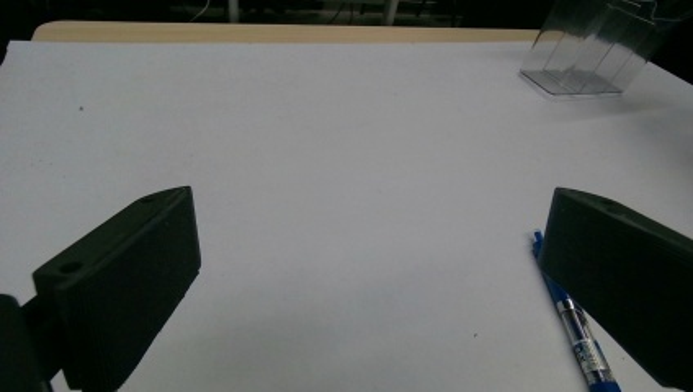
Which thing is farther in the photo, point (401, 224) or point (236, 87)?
point (236, 87)

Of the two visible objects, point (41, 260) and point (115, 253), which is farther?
point (41, 260)

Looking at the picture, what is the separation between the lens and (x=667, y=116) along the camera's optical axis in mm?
431

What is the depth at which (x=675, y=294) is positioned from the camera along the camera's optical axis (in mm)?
64

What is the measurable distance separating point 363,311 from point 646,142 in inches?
15.03

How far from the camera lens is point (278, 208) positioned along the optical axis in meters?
0.22

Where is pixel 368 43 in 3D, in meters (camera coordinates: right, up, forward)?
(0.031, 0.199, 0.461)

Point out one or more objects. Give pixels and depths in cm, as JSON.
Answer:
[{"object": "blue pen", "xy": [576, 332], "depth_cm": 19.1}]

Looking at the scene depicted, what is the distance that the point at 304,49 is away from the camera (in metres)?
0.38

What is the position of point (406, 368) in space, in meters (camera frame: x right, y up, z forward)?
(0.029, -0.083, 0.169)

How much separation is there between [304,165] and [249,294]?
0.10 m

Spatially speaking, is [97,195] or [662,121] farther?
[662,121]

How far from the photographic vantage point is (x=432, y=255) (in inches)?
8.60

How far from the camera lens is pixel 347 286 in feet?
0.63

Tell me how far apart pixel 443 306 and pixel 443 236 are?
0.05 m

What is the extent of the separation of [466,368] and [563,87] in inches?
15.78

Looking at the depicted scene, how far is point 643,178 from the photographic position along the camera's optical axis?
323 mm

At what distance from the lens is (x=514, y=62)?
46.4 centimetres
